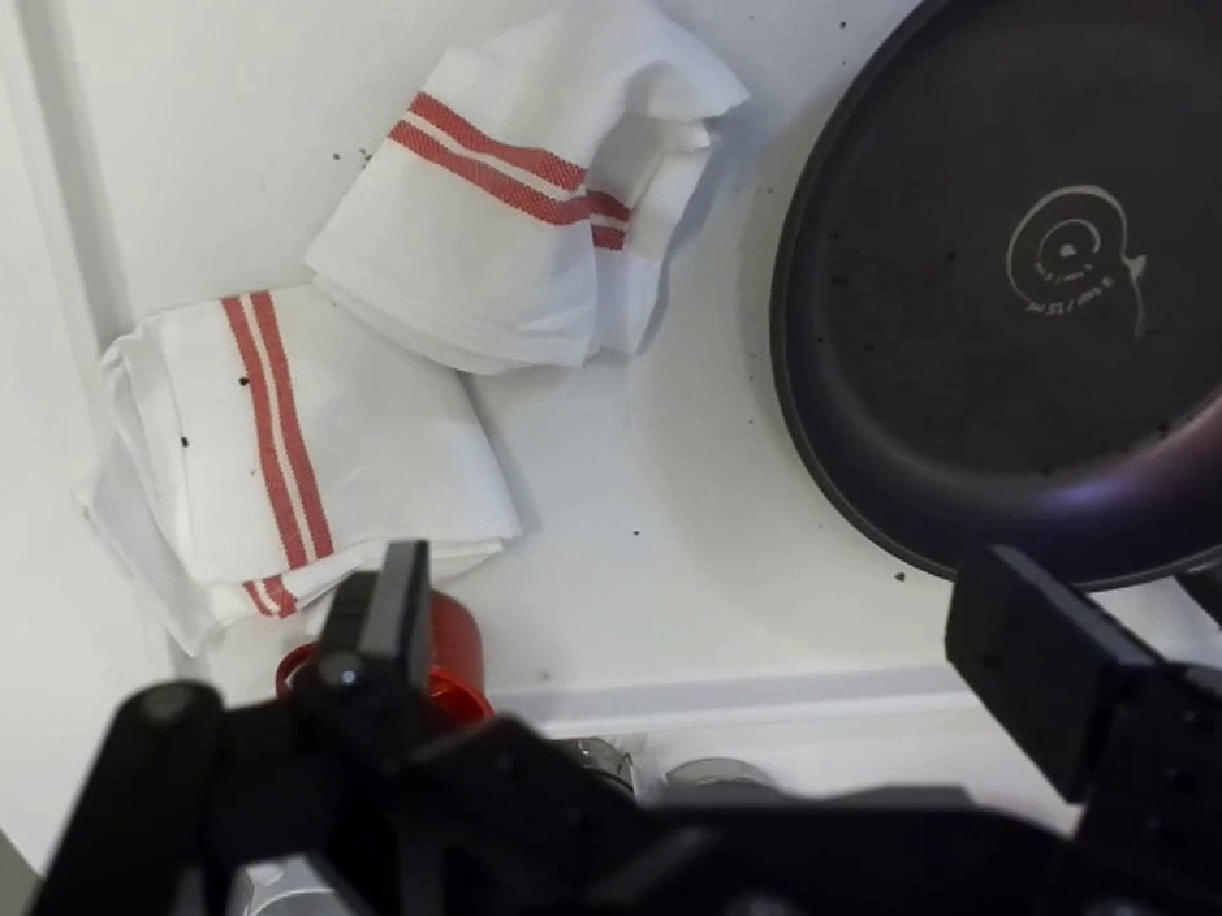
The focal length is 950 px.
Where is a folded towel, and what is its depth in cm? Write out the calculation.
Location: (383, 431)
Edges: (87, 514), (467, 393)
Size in the image = √((467 - 87)² + (514 - 393)²) = 399 px
Physical size ≈ 19.0 cm
Depth = focal length · physical size / size in the image = 950 · 19.0 / 399 = 45.2 cm
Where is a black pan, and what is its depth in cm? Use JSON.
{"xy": [1054, 288], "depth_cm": 46.5}
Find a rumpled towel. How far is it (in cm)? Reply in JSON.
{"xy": [479, 247], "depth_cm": 40.7}
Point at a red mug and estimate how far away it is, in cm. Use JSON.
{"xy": [457, 638], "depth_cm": 50.0}
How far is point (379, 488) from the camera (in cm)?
49.4
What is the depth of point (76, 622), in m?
0.548
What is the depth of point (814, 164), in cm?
40.5
